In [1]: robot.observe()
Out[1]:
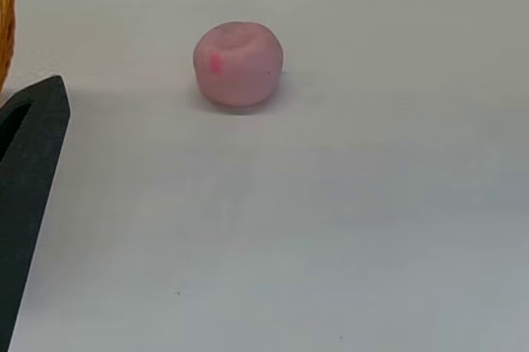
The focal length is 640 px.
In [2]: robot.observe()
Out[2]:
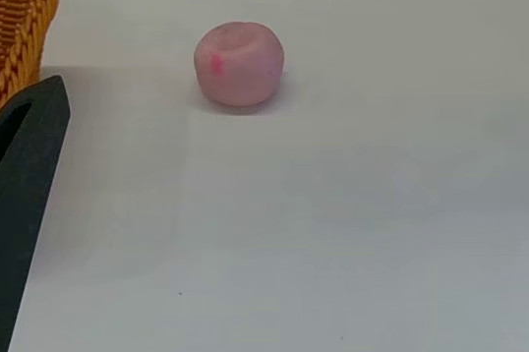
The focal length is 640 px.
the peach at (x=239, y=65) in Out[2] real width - 58mm
